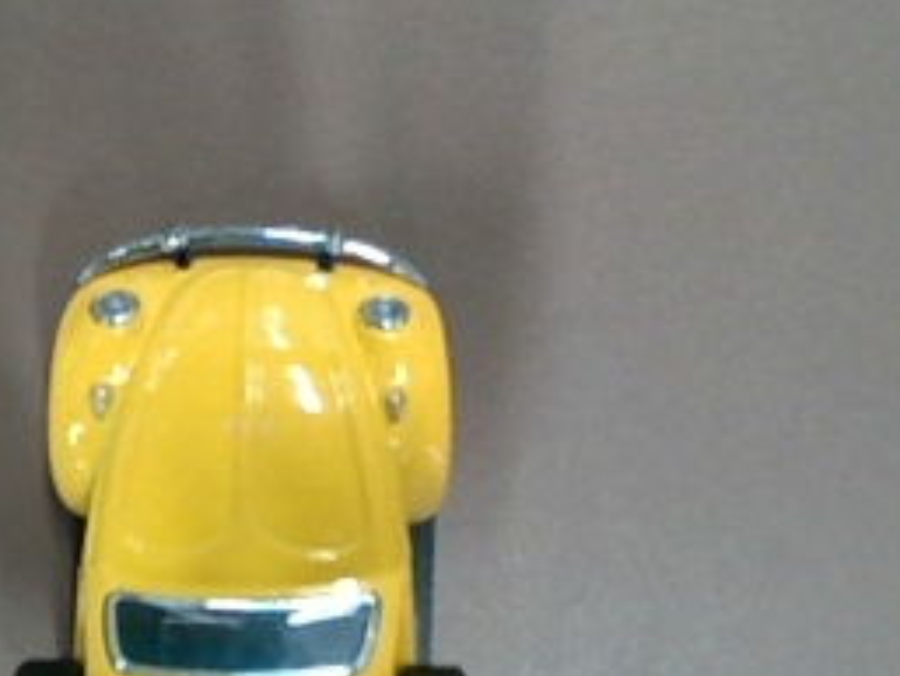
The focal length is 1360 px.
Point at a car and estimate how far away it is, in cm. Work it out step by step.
Position in the image: (239, 632)
Edge pixels: (78, 653), (418, 653)
Span in pixels = 418 - 78 = 340 px
Real span ≈ 3.7 cm
Depth = focal length * real span / span in pixels = 1360 * 3.7 / 340 = 14.8 cm
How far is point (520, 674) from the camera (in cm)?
17.7
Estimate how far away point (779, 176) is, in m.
0.169
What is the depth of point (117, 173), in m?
0.166
